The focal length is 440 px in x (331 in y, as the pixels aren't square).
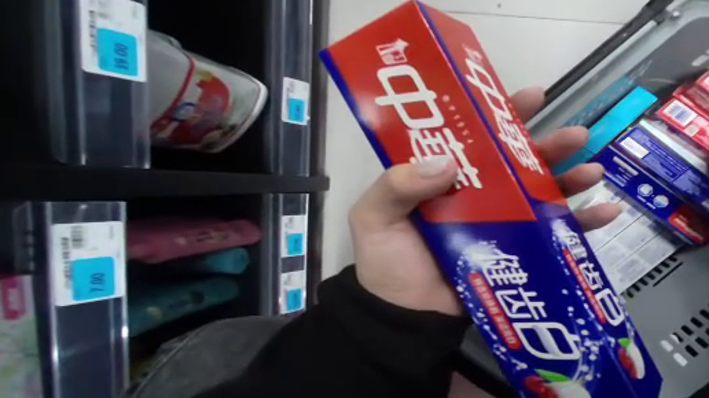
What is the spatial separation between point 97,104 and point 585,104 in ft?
1.262

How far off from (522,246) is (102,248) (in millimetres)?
380

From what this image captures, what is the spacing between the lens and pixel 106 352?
45.8cm

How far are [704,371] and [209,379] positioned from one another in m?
0.394

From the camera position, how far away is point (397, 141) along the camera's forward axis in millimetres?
178

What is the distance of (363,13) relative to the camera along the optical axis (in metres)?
0.780

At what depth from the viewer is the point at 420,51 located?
0.163 metres

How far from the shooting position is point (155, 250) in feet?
1.872

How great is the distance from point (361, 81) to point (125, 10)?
33.5 centimetres

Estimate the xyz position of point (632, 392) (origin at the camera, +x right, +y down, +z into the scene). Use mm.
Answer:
(95, 94, 134)

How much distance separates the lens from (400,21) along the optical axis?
0.544 feet

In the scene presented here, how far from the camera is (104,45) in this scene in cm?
44.3

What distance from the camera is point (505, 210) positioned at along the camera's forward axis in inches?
5.95

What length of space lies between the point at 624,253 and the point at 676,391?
11.08 inches

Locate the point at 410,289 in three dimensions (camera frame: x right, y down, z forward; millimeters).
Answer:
(21, 50, 189)

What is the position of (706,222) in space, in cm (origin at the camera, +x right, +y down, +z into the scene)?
(46.6, 4.1, 48.7)

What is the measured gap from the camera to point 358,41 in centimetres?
18.0

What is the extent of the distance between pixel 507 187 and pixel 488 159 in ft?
0.050
